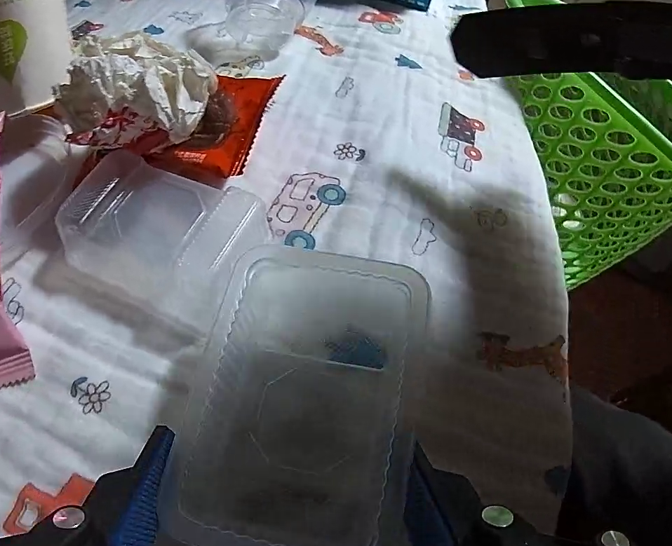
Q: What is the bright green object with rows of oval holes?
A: A plastic basket.
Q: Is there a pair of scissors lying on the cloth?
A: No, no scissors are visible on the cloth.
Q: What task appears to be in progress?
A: The gripper appears to be handling a clear plastic container, possibly to tidy the surface.
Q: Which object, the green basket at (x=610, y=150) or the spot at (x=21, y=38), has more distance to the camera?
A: The green basket.
